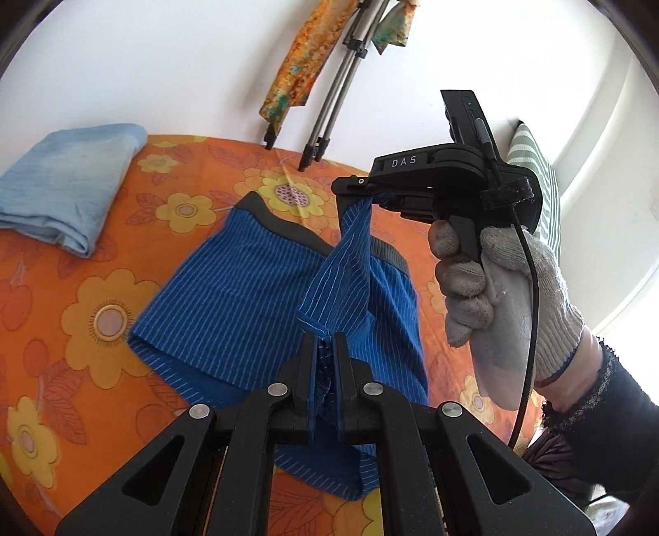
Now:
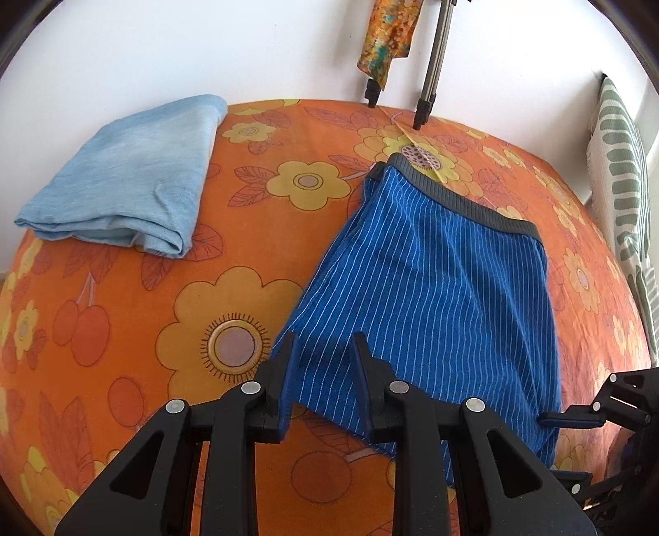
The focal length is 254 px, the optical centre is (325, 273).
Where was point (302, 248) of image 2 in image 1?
[167, 260]
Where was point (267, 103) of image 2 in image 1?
[181, 138]
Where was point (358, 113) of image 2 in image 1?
[253, 154]
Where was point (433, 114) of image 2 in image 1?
[325, 158]
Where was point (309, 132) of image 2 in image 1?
[203, 169]
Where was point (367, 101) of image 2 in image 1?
[265, 143]
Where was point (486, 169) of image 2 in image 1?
hidden
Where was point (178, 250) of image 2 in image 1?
[85, 250]
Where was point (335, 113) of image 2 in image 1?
[232, 152]
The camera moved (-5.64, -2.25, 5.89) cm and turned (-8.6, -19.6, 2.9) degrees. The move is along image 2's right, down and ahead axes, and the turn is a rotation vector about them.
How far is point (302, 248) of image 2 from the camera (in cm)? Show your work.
Same point in image 1: (167, 260)
Lens distortion: too large to triangulate
Estimated depth ≈ 18.1 cm
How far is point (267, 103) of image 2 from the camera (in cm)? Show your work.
Same point in image 1: (181, 138)
Lens distortion: too large to triangulate
Estimated depth ≈ 33.5 cm
